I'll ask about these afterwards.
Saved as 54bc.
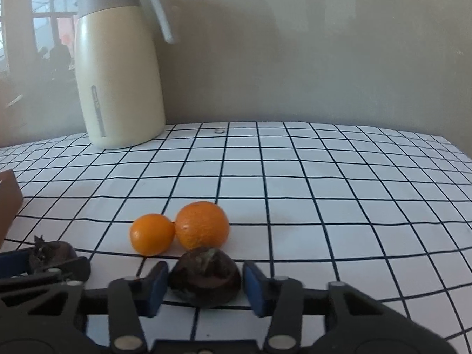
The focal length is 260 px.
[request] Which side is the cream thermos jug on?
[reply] Left.
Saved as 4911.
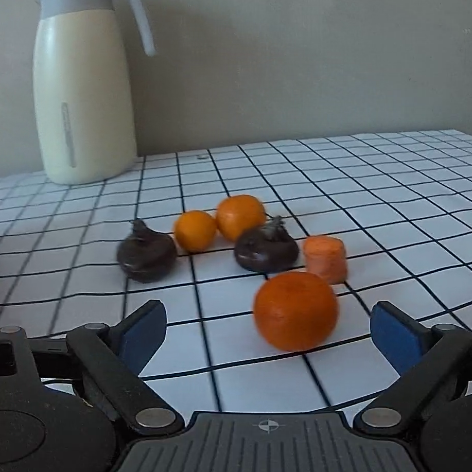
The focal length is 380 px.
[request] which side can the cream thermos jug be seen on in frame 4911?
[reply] Left.
